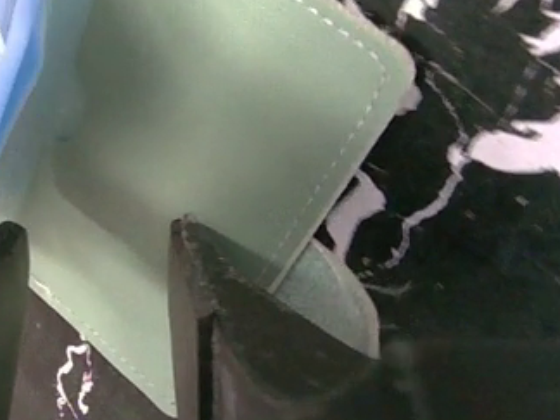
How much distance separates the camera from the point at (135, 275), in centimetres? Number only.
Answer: 16.5
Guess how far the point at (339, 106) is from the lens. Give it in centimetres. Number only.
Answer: 12.8
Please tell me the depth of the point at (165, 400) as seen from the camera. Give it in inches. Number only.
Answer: 6.9
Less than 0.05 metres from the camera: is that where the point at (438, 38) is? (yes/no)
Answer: no
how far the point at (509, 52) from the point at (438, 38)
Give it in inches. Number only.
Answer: 0.4
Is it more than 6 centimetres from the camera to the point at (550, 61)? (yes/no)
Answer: yes
